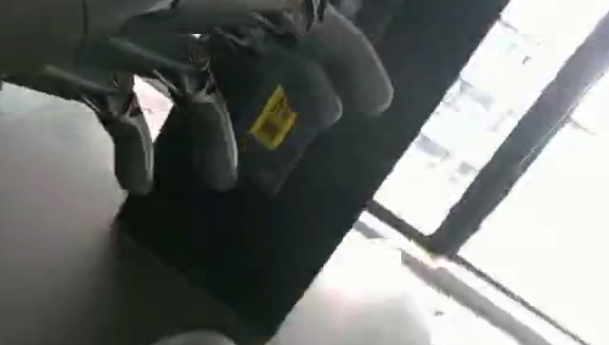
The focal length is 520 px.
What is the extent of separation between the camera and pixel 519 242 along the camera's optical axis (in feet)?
7.969

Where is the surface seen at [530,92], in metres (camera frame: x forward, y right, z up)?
(2.314, 0.972, 0.347)

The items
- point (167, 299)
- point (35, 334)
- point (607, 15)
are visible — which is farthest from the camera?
point (607, 15)

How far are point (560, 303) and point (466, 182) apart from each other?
0.658m

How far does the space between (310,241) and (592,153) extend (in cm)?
226.4

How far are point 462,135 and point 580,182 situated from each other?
20.40 inches

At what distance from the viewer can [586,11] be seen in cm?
216.9

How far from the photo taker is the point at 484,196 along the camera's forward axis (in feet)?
8.013

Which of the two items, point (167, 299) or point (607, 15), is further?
point (607, 15)

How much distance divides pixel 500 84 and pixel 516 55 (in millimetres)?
138

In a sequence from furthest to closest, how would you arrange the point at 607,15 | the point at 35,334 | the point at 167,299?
the point at 607,15, the point at 167,299, the point at 35,334

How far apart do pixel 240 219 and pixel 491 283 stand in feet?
7.677

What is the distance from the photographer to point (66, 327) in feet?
0.905

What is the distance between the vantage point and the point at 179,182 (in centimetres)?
37.3

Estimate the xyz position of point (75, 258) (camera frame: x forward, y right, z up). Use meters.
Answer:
(0.335, -0.151, -0.057)

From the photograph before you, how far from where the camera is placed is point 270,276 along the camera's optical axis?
0.366 m

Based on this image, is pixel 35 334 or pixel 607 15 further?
pixel 607 15

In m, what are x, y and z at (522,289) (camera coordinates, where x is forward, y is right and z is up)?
(2.447, 0.977, -0.529)

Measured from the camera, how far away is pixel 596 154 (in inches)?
89.13

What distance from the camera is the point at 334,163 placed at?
0.338 meters

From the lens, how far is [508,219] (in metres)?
2.432

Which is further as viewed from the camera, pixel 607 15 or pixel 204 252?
pixel 607 15

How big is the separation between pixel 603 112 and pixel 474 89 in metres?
0.512
